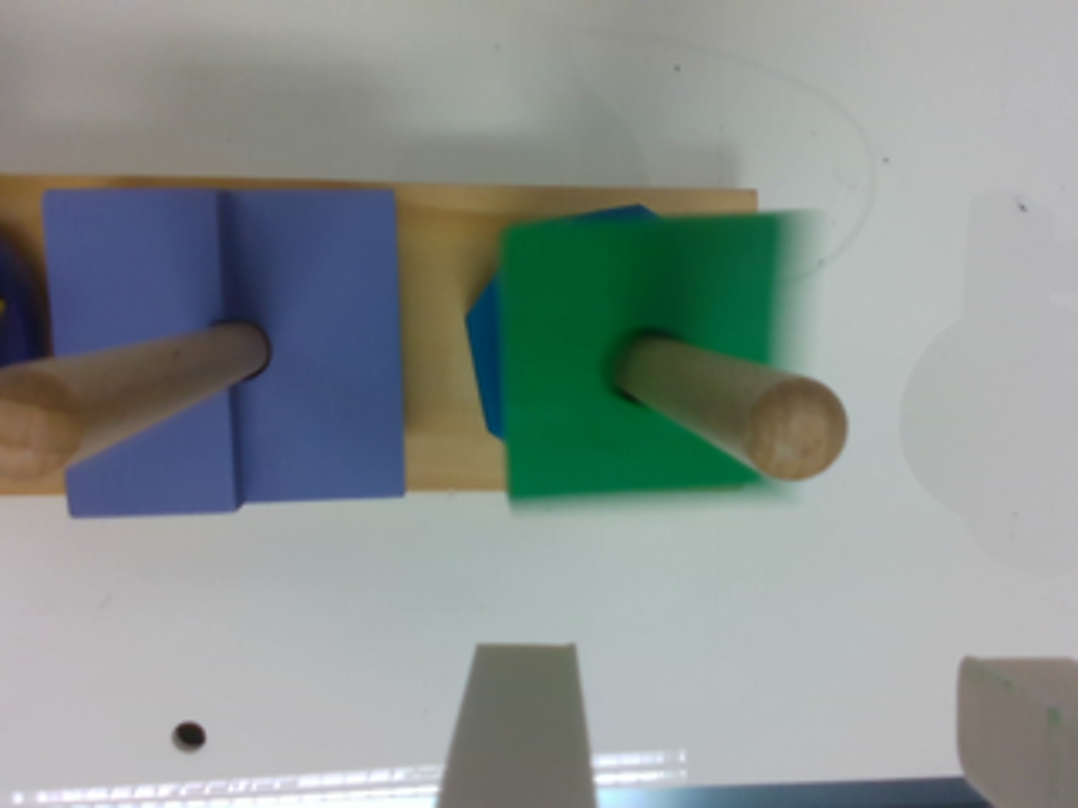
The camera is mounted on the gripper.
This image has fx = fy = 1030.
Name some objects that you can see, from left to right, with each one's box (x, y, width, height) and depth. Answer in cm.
- wooden peg board: [0, 175, 758, 317], 28.7 cm
- blue rectangular block: [44, 192, 195, 323], 24.5 cm
- blue rectangular block: [222, 192, 182, 310], 25.8 cm

